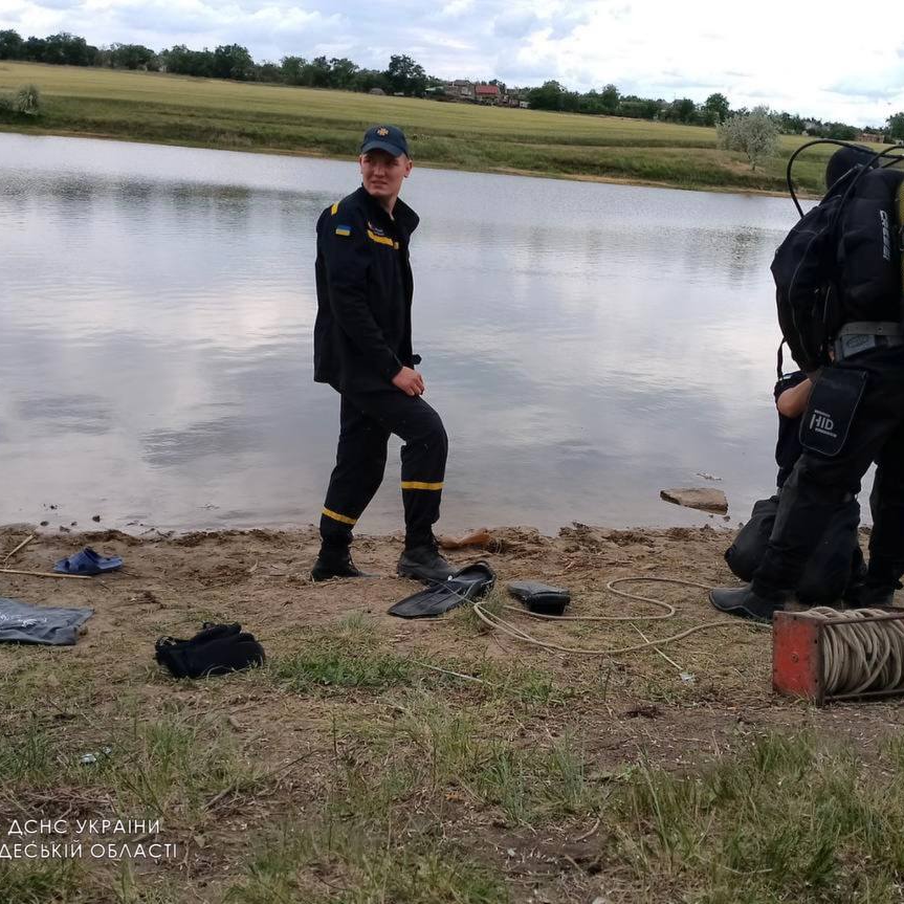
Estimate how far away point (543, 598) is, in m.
5.699
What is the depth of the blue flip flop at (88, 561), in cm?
623.4
